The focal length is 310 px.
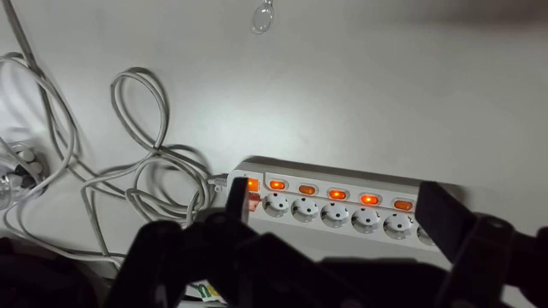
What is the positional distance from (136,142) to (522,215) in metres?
0.566

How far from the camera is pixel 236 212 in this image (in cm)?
12.5

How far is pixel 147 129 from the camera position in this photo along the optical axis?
1.637 ft

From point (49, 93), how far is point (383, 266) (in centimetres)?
59.2

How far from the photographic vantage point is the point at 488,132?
38.5cm

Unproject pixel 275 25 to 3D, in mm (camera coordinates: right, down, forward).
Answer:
(-2, -166, 402)

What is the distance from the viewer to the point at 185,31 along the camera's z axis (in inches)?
16.95

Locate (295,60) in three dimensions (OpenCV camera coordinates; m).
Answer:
(0.025, -0.125, 0.411)

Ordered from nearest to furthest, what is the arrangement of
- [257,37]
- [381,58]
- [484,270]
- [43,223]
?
[484,270] < [381,58] < [257,37] < [43,223]

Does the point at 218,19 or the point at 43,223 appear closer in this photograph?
the point at 218,19

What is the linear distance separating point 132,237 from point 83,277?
18.8 cm

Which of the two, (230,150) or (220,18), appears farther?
(230,150)

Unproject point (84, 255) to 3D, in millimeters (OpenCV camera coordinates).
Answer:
(-380, 198, 624)

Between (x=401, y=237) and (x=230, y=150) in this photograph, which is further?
(x=230, y=150)

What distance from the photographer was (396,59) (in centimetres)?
38.2

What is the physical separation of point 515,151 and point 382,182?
16.0 centimetres

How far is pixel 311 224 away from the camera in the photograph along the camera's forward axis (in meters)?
0.448

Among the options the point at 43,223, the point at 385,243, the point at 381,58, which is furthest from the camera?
the point at 43,223

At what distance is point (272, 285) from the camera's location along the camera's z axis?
86mm

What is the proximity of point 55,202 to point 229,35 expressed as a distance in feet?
1.544

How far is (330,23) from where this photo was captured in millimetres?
386

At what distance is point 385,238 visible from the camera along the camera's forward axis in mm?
426

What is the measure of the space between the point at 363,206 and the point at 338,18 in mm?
243
